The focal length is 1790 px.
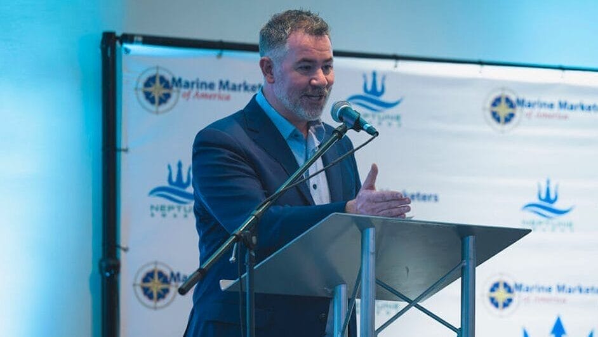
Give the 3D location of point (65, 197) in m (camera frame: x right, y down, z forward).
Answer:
(-1.21, 0.15, 9.26)

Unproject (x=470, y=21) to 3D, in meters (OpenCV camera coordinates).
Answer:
(1.05, -0.90, 10.97)

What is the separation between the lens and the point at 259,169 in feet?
19.0

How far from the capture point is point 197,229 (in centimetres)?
601

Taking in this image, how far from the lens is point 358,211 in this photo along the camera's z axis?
15.2 feet

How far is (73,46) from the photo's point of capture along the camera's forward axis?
9.51m

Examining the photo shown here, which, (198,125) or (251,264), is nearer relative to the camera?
(251,264)

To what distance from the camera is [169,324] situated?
369 inches

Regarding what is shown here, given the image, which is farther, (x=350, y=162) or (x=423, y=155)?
(x=423, y=155)

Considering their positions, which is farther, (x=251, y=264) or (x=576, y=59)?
(x=576, y=59)

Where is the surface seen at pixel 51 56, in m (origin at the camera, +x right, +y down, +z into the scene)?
(-1.30, -0.59, 9.39)

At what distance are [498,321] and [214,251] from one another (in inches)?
186

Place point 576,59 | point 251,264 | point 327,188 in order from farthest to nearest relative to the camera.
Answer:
point 576,59, point 327,188, point 251,264

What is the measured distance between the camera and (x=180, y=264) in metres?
9.42

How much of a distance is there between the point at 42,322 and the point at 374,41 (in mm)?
2812

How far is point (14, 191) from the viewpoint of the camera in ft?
29.6

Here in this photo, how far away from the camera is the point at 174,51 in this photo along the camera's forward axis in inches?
381

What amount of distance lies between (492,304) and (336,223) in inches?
233

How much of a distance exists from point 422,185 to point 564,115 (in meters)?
1.09

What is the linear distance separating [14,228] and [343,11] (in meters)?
2.67

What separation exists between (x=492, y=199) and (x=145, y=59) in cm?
224

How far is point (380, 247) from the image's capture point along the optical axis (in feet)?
15.6

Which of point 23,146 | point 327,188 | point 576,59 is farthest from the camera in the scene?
point 576,59
